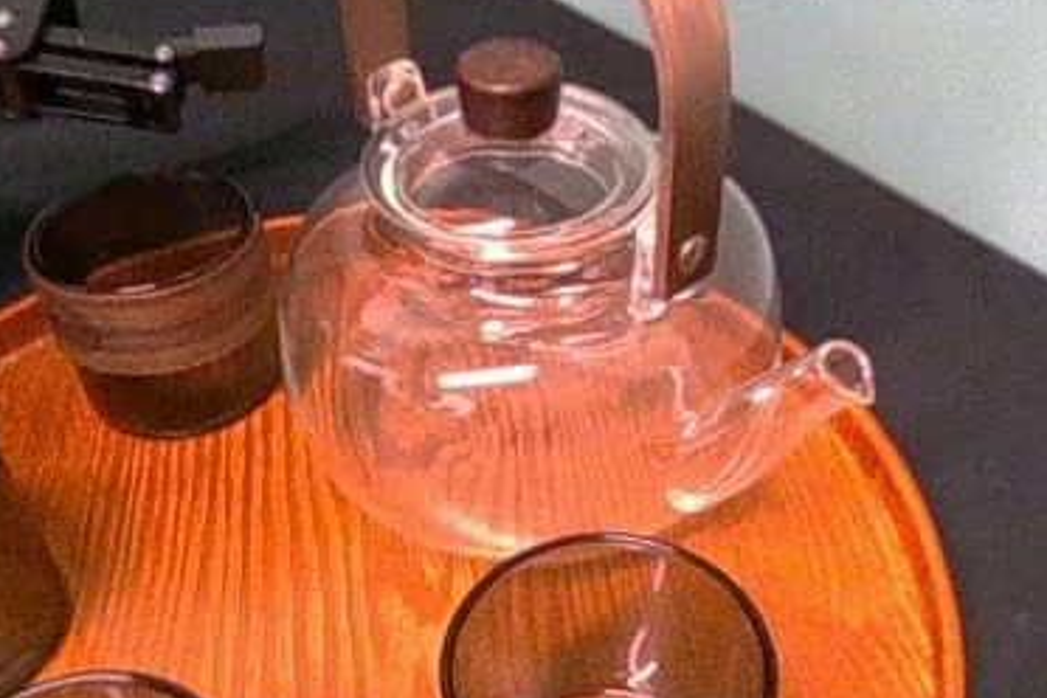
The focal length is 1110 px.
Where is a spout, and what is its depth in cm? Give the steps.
Pixel: (738, 440)
Opposite edges: (739, 386), (784, 454)
Size in pixels = √((784 - 739)² + (454 - 386)²) = 82 px
Real size ≈ 1.9 cm
Distance from the camera = focal length · real size / size in pixels = 1110 · 1.9 / 82 = 25.7 cm
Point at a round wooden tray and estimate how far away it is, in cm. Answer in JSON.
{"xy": [226, 578], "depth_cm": 31.0}
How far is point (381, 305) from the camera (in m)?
0.280
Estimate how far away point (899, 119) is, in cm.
44.7
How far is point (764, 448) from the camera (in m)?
0.268
